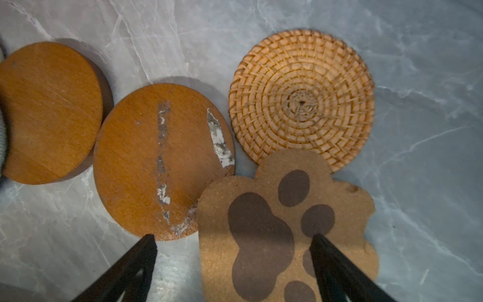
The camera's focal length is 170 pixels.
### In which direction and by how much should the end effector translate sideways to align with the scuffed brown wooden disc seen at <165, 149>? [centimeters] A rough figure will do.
Left: 5 cm

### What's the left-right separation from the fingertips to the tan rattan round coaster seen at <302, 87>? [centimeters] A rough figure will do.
Right: 5 cm

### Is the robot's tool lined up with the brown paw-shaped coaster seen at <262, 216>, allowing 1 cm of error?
Nope

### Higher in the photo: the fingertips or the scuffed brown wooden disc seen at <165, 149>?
The scuffed brown wooden disc seen at <165, 149>

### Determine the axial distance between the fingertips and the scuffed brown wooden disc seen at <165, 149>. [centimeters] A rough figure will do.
5 cm

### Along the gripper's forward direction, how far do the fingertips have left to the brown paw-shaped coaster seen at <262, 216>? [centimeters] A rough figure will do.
2 cm

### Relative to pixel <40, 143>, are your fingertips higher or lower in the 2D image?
Lower

